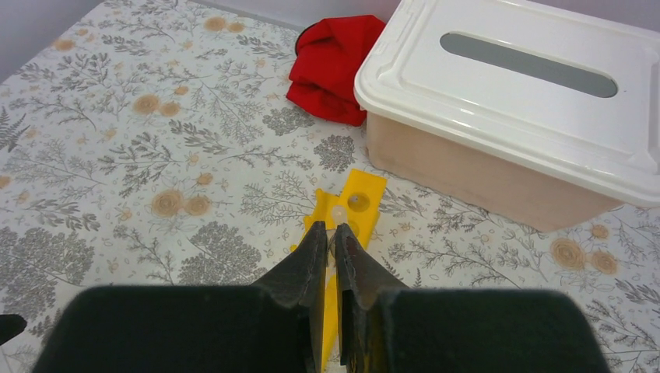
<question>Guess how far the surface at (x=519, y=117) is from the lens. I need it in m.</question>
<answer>0.296 m.</answer>
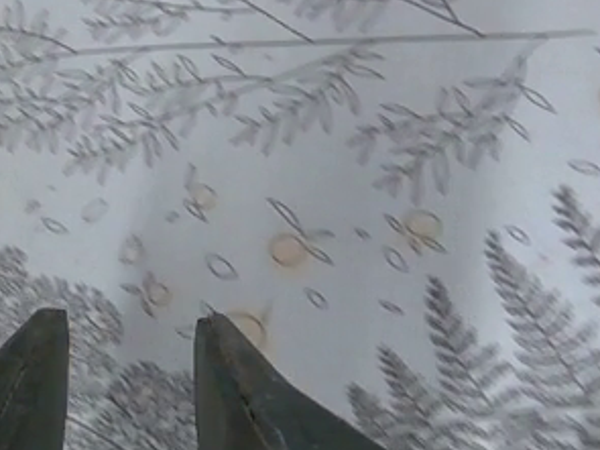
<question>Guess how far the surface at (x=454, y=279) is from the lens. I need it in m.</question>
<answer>0.225 m.</answer>
